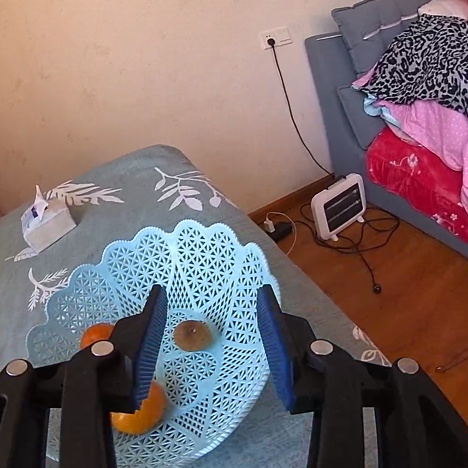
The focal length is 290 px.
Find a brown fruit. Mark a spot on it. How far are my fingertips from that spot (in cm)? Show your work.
Where the fingertips would meet: pixel (211, 301), depth: about 12.9 cm
Brown fruit: pixel (192, 334), depth: about 20.4 cm
Ahead = object depth - fingertip depth = 20.4 - 12.9 = 7.5 cm
Right of the fingertips: about -1.3 cm
Down from the fingertips: about 4.8 cm
Distance = sqrt(ahead^2 + right^2 + down^2) = sqrt(7.5^2 + (-1.3)^2 + 4.8^2) = 9.0 cm
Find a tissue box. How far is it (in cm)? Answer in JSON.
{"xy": [57, 223], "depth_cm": 46.0}
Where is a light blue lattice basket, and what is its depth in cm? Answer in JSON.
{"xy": [211, 276], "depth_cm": 24.5}
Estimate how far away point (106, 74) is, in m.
1.086
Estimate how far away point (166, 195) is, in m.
0.454
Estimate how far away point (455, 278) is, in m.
0.841
